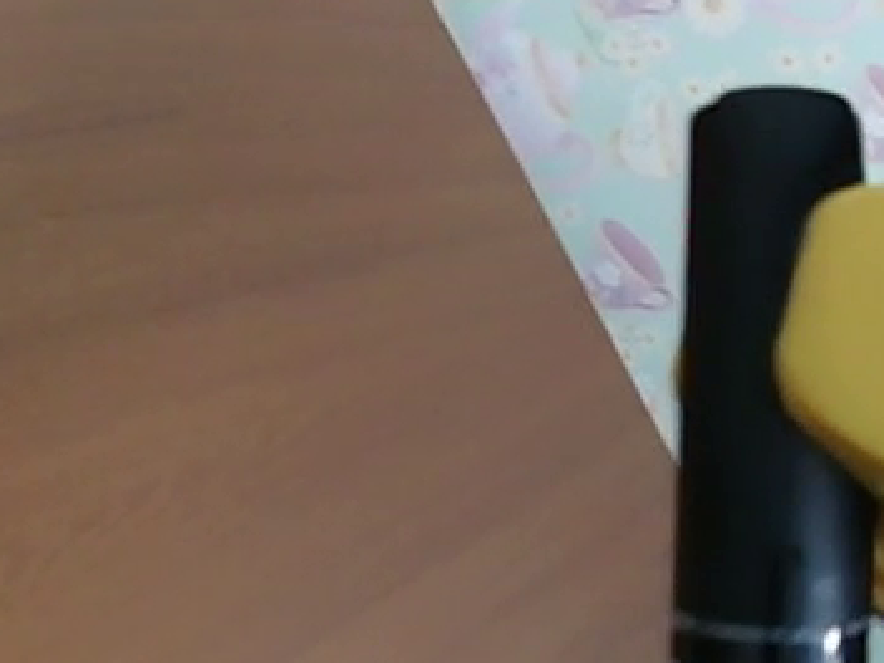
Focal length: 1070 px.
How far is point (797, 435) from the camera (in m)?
0.07
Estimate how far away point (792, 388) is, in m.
0.07
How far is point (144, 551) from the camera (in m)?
0.31
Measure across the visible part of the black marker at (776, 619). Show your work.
True span ~ 1.4 cm
Opposite edges: (675, 615), (866, 624)
Span in the image = sqrt((866 - 675)**2 + (624 - 615)**2) = 191 px
